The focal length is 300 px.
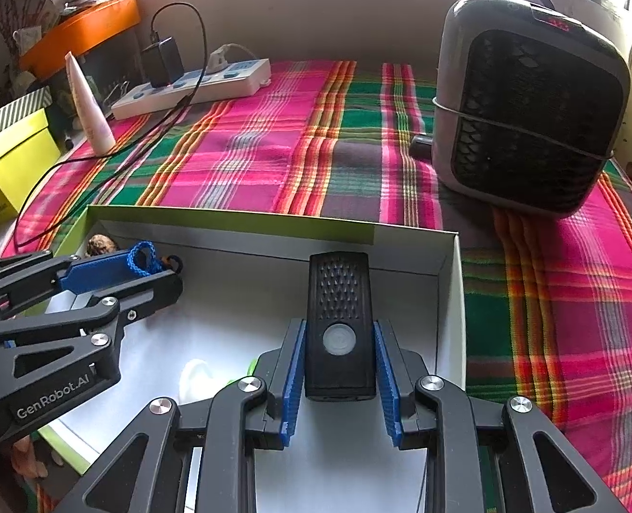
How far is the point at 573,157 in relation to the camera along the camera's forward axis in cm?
11.1

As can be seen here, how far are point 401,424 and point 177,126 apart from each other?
0.345 meters

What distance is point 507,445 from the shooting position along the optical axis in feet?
0.171

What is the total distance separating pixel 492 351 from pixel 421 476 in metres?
0.069

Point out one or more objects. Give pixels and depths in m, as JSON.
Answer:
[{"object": "white box floor", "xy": [339, 460], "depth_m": 0.103}, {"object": "black remote", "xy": [339, 320], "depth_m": 0.112}]

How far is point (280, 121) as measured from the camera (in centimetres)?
26.0

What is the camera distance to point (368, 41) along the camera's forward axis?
0.378 m

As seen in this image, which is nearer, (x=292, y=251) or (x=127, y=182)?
(x=292, y=251)

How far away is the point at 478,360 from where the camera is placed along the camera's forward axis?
0.120 m

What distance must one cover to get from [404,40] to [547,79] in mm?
369

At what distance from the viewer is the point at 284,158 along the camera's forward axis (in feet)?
0.720

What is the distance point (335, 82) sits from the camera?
30.9 centimetres

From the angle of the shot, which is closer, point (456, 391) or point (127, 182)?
point (456, 391)

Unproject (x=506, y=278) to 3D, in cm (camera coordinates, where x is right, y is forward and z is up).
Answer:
(10.6, 14.2, -1.3)

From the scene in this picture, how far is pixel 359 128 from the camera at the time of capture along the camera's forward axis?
0.241 m

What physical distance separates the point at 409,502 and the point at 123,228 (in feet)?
0.757

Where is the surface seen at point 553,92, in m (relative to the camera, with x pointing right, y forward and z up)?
(0.116, 0.095, 0.082)

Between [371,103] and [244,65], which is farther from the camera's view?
[244,65]
